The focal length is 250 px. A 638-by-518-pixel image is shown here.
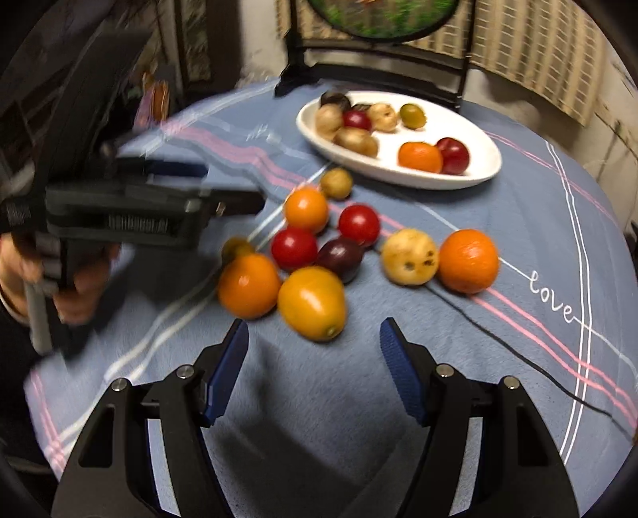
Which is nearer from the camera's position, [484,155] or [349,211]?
[349,211]

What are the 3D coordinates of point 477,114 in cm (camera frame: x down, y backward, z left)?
(-29.5, -35.1, -32.9)

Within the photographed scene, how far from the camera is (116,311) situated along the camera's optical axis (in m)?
0.147

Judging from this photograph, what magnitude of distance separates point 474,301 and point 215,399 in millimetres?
167

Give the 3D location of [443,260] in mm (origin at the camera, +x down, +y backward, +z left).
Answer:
(0, -143, -82)

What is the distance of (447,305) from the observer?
148mm

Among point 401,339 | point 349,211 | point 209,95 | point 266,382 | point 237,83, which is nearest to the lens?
point 401,339

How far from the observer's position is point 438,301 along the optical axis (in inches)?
5.91

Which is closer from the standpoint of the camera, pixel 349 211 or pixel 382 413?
pixel 382 413

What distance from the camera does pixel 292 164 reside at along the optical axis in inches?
9.67

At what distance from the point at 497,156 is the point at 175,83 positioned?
2051 millimetres

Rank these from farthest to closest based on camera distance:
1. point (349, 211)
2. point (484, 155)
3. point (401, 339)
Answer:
point (484, 155) → point (349, 211) → point (401, 339)

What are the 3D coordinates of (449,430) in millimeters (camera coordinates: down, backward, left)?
(46, -46, -36)

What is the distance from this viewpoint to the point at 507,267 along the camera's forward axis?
0.159m

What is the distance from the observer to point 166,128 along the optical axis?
0.338 m

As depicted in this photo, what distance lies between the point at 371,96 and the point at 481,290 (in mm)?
338

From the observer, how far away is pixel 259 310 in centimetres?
13.6

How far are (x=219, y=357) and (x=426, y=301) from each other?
130 mm

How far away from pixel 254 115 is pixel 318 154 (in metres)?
0.179

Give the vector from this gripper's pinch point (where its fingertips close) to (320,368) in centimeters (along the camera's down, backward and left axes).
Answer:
(2.5, -0.1, -0.1)

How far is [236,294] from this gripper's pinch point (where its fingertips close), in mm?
48

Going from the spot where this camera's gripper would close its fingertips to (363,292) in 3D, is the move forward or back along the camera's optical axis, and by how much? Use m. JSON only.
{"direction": "forward", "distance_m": 0.029}

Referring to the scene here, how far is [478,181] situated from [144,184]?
0.245m

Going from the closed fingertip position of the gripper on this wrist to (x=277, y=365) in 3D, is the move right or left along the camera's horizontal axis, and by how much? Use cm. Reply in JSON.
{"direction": "left", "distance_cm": 2.3}

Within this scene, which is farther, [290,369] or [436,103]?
[436,103]

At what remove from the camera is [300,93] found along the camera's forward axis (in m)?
0.404

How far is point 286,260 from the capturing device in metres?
0.156
